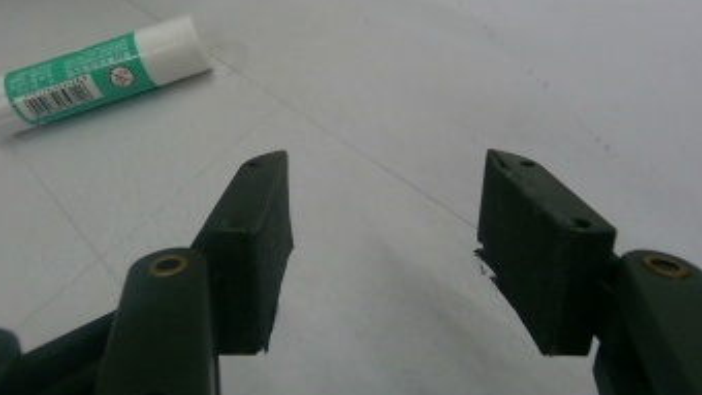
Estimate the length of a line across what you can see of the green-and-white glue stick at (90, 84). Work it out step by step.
Physical size ~ 2.5 cm
Endpoints: (79, 50), (98, 107)
Apparent size = sqrt((98 - 79)**2 + (107 - 50)**2) = 60 px
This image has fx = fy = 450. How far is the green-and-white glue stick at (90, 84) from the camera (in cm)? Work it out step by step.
Distance from the camera = focal length * physical size / apparent size = 450 * 2.5 / 60 = 18.8 cm
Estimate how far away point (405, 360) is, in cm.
13.1
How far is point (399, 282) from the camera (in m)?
0.144
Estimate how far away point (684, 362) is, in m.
0.049
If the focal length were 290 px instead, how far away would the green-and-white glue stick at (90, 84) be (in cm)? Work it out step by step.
Distance from the camera = focal length * physical size / apparent size = 290 * 2.5 / 60 = 12.1 cm
